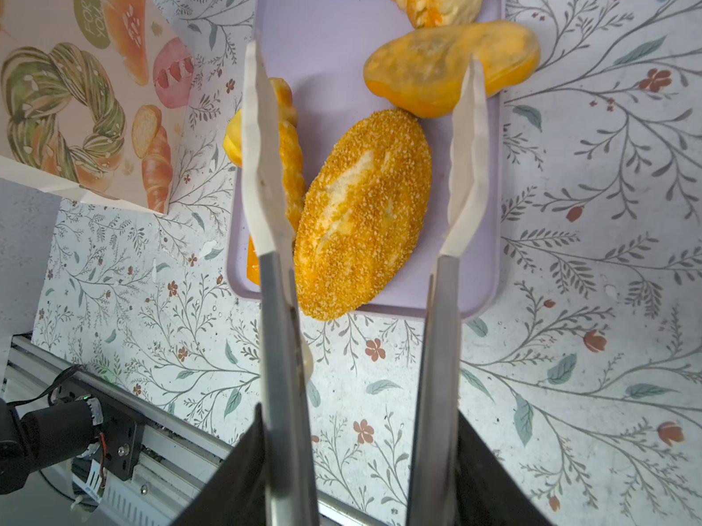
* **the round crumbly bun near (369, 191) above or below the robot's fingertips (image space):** above
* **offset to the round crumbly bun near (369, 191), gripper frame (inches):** right 0.3 / up 1.3 / forward 5.2
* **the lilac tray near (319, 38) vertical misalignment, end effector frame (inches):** up 5.4
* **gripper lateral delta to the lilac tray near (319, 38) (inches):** left 1.6
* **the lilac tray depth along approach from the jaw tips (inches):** 12.6
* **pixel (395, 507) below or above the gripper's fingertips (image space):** below
